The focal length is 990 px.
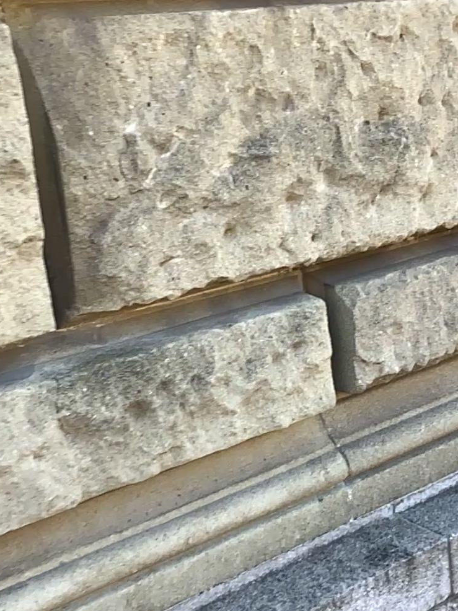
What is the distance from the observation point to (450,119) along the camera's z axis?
6.37 feet

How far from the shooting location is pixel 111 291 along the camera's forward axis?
153 centimetres

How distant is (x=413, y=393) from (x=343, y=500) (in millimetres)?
284

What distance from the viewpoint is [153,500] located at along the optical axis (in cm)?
168

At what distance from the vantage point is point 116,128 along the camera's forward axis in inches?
59.5

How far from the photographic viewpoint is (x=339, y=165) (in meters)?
1.76

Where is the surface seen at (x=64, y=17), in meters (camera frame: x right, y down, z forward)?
(-0.24, -0.43, 1.47)

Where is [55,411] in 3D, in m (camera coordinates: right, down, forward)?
(-0.26, 0.16, 1.46)

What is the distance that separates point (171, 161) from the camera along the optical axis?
156 centimetres

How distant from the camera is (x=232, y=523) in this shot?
5.74 ft

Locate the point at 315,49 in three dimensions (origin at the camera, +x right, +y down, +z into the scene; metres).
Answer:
(0.15, -0.44, 1.72)

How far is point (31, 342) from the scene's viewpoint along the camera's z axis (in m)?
1.53

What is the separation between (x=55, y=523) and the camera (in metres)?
1.58
